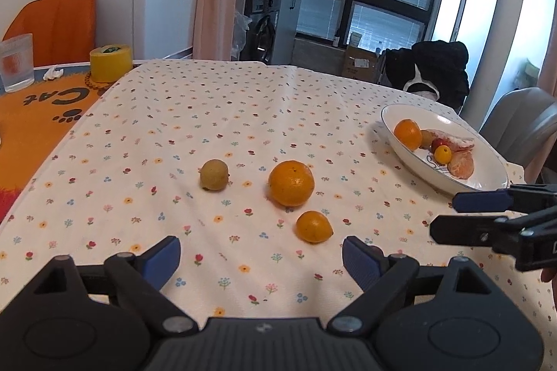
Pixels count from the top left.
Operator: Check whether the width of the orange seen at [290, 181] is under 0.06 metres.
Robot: yes
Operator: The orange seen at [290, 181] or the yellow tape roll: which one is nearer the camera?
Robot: the orange
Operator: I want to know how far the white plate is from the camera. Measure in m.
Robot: around 0.315 metres
